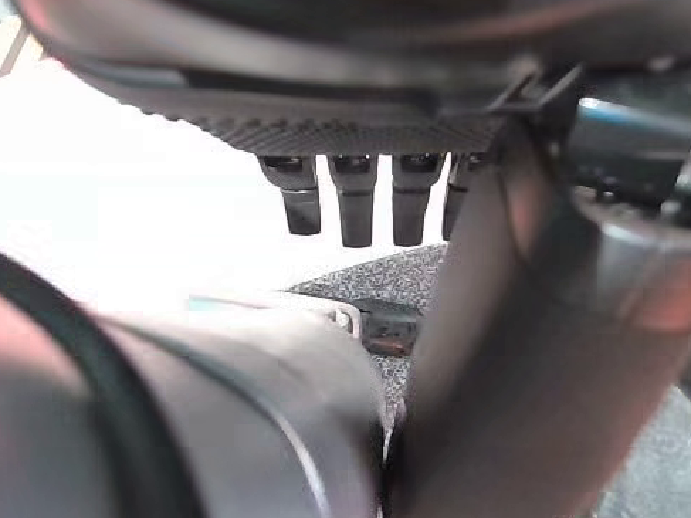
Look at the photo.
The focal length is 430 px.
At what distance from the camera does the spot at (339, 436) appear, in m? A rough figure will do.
Roughly 0.08 m.
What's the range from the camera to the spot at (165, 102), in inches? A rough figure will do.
Depth: 3 in.
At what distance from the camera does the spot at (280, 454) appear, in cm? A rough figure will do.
Maybe 7 cm.
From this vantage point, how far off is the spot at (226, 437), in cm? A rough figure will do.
Close to 6 cm.
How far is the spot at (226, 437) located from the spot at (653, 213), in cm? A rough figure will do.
That's roughly 7 cm.
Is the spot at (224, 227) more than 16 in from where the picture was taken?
yes
